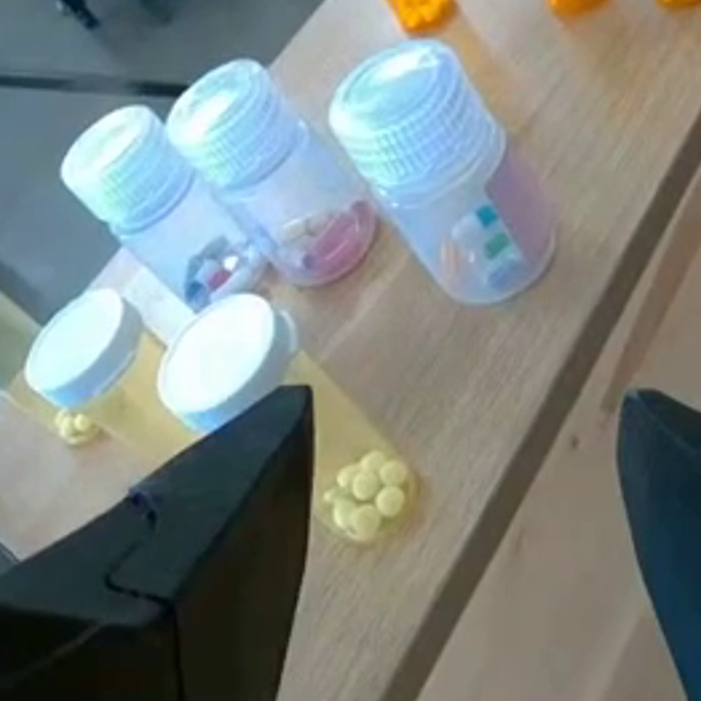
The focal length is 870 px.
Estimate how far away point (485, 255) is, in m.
0.20
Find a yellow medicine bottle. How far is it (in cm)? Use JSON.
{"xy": [234, 357], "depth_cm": 15.4}
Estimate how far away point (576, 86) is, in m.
0.26
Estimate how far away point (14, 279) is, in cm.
252.2
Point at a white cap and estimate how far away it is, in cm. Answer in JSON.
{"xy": [92, 335], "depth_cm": 18.1}
